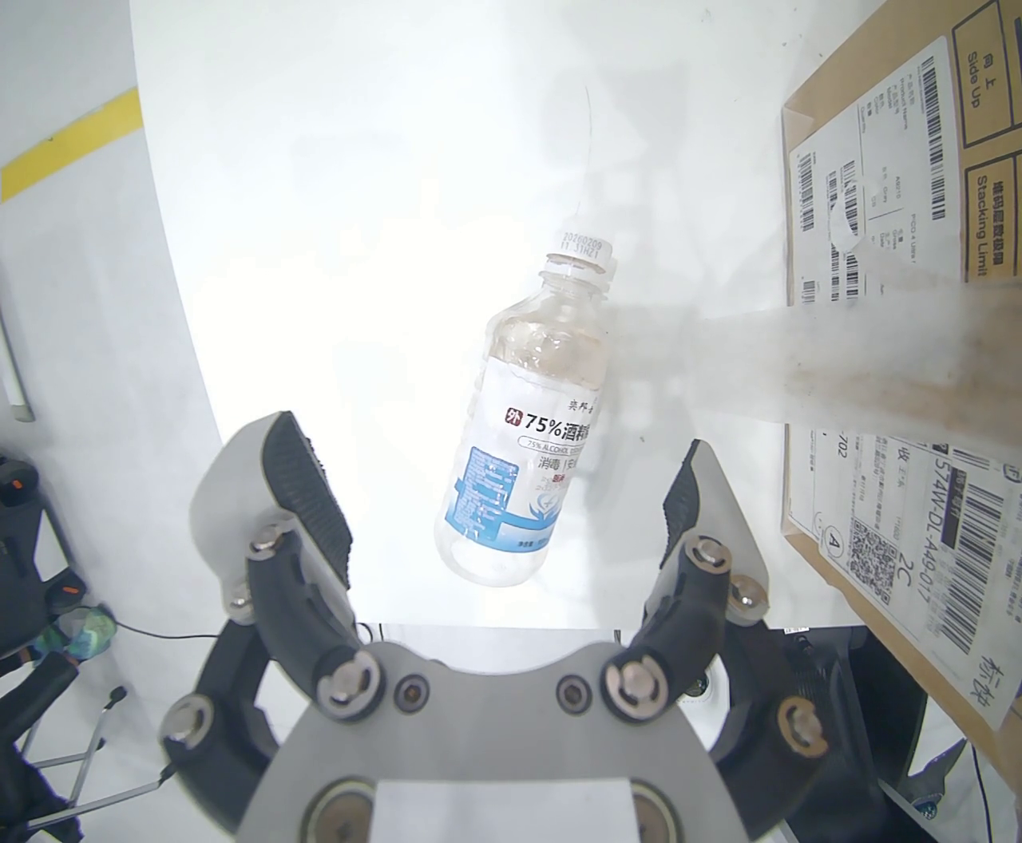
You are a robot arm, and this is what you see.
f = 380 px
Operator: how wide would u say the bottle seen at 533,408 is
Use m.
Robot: Close to 0.056 m.
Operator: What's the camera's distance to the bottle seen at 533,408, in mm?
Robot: Approximately 170 mm.
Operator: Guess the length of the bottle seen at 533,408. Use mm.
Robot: It comes to about 172 mm.
